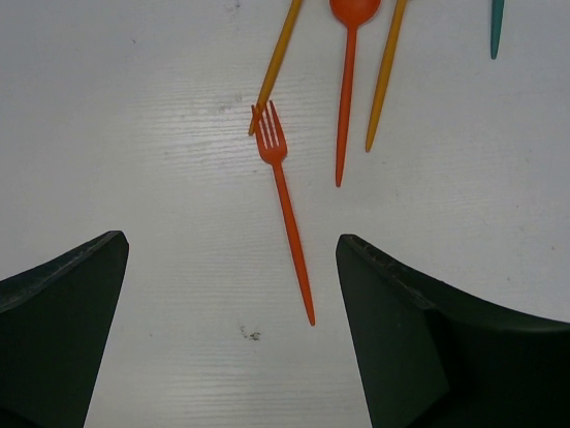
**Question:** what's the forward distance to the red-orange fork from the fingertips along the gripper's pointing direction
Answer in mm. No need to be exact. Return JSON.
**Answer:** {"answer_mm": 108}

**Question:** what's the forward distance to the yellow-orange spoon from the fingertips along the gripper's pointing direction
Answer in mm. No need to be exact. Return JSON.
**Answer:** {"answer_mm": 230}

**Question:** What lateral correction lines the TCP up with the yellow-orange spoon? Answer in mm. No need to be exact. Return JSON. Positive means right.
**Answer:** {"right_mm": 37}

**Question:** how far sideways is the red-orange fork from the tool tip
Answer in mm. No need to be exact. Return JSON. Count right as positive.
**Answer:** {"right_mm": 39}

